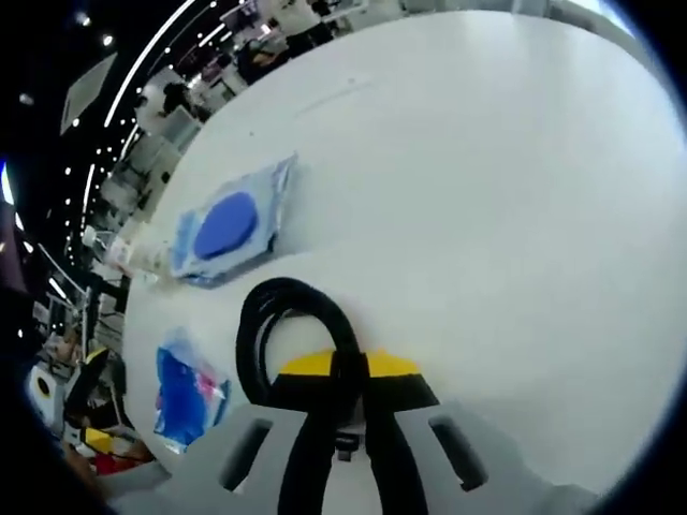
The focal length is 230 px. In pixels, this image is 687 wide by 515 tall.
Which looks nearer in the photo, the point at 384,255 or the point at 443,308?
the point at 443,308

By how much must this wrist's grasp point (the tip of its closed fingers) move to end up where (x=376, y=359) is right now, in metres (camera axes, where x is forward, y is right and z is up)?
(-0.032, 0.002, 0.007)

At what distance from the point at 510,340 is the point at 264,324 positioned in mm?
157

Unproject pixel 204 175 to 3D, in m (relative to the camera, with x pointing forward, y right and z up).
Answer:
(0.378, -0.293, 0.160)

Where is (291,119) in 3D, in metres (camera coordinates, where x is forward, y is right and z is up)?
(0.293, -0.085, 0.202)

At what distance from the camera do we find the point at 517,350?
84mm

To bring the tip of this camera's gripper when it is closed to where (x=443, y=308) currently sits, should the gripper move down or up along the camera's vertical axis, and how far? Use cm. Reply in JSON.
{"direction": "up", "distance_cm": 2.6}

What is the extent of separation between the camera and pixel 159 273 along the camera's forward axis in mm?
250

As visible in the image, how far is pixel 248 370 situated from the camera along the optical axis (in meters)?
0.137

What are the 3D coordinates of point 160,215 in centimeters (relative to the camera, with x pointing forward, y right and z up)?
(46.8, -52.2, 10.7)

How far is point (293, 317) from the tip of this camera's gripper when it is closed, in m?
0.055

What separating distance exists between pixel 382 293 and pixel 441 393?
0.220ft

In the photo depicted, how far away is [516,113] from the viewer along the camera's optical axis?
0.136 m

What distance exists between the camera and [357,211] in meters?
0.163

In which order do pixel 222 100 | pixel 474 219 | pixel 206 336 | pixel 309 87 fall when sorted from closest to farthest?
pixel 474 219, pixel 206 336, pixel 309 87, pixel 222 100

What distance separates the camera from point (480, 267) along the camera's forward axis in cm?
11.1

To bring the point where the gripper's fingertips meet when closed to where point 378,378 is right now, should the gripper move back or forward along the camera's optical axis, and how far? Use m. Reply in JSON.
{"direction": "back", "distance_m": 0.047}

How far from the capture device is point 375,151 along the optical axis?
0.599 feet

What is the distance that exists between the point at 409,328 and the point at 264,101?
562 millimetres

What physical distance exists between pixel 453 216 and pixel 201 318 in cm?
24.9

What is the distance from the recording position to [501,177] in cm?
12.4

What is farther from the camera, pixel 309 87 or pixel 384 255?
pixel 309 87

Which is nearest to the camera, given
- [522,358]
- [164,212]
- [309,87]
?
[522,358]

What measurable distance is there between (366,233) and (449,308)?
73 millimetres

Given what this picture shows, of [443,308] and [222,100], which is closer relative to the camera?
[443,308]

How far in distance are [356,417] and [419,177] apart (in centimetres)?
16.2

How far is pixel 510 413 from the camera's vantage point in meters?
0.071
